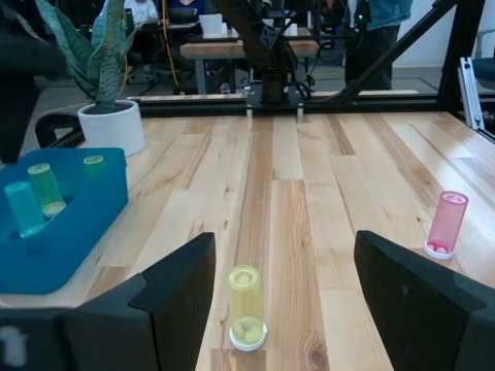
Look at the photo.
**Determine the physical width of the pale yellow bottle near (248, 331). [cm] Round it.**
approximately 2 cm

